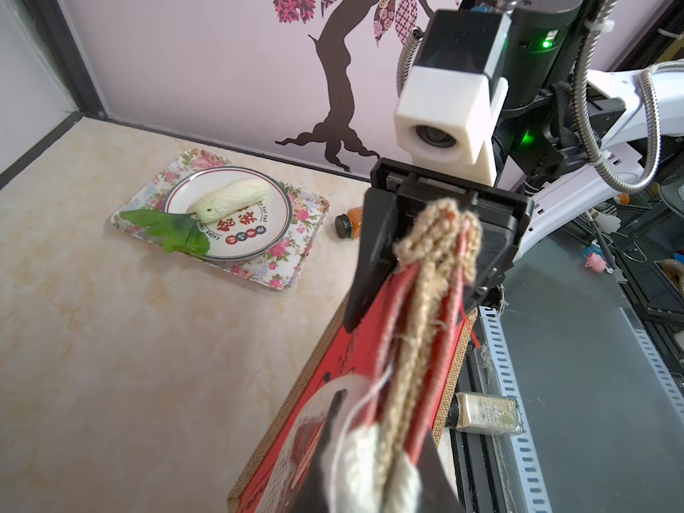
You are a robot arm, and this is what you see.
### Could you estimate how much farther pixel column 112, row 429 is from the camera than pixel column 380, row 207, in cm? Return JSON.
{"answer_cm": 17}

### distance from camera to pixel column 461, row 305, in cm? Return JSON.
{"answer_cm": 8}

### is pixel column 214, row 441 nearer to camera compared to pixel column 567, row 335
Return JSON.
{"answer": true}

